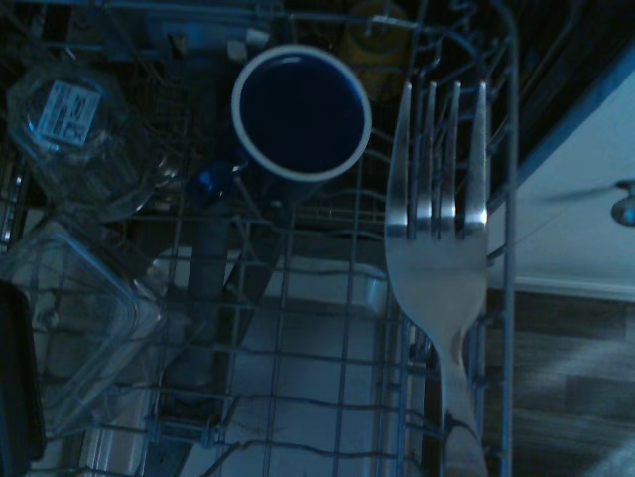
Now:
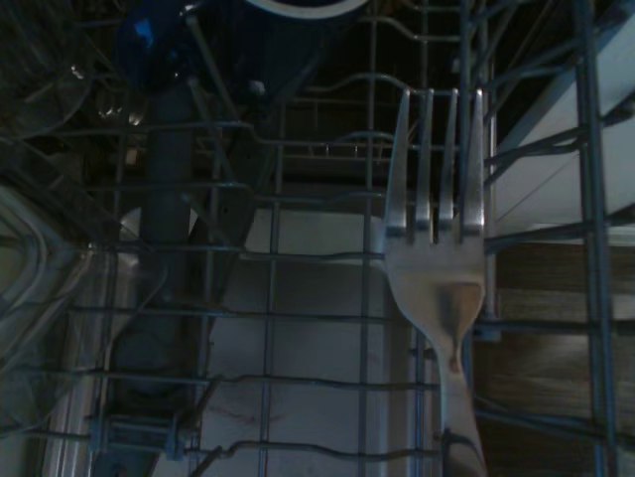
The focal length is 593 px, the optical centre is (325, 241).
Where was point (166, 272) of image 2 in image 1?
[205, 320]
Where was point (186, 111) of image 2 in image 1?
[224, 207]
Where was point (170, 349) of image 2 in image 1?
[205, 374]
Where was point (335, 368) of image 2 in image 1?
[328, 391]
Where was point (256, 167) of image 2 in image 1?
[271, 244]
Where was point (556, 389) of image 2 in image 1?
[527, 419]
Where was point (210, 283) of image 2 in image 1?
[235, 330]
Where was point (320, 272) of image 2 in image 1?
[320, 310]
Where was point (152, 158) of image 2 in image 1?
[199, 239]
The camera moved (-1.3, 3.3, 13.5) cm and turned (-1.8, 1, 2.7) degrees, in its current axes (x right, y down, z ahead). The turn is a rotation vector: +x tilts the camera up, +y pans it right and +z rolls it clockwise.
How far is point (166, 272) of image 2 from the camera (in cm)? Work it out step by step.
Same point in image 1: (205, 320)
Lens distortion: small
Without the rotation = (205, 320) rotated by (1.8, -1, -2.7) degrees = (198, 307)
Disparity in y = 307 − 272 = 35 px
Pixels from centre = 307 − 241 = 66 px
Depth = (focal length × move down − pixels from centre × move ahead) / disparity = (593 × 3.3 − 66 × 13.5) / 35 = (1956.9 − 891) / 35 = 1065.9 / 35 = 30.5 cm
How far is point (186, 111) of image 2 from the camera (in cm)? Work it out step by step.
Same point in image 1: (224, 207)
Lens distortion: small
Without the rotation = (224, 207) rotated by (1.8, -1, -2.7) degrees = (211, 193)
Disparity in y = 193 − 111 = 82 px
Pixels from centre = 193 − 241 = -48 px
Depth = (focal length × move down − pixels from centre × move ahead) / disparity = (593 × 3.3 − (-48) × 13.5) / 82 = (1956.9 − (-648)) / 82 = 2604.9 / 82 = 31.8 cm
